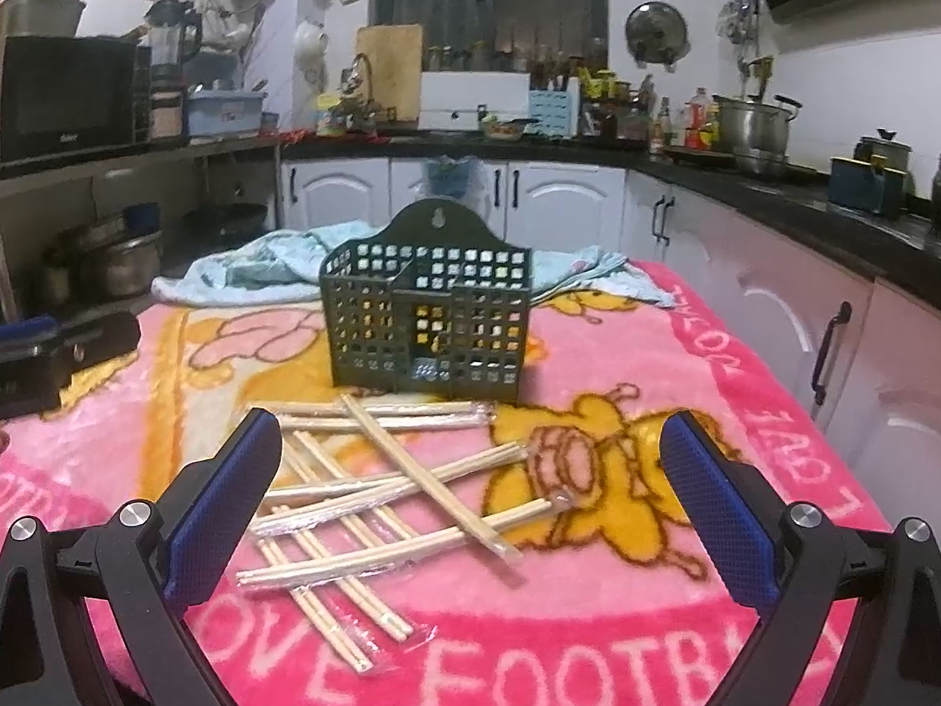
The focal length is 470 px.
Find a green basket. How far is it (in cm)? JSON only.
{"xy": [428, 304], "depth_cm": 36.8}
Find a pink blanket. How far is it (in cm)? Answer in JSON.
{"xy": [596, 656], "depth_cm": 16.6}
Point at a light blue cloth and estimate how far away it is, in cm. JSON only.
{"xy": [276, 270], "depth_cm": 63.4}
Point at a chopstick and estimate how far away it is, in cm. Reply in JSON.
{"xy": [377, 433], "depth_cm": 32.3}
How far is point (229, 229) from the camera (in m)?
1.411
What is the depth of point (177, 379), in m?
0.390
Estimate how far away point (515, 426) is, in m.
0.362
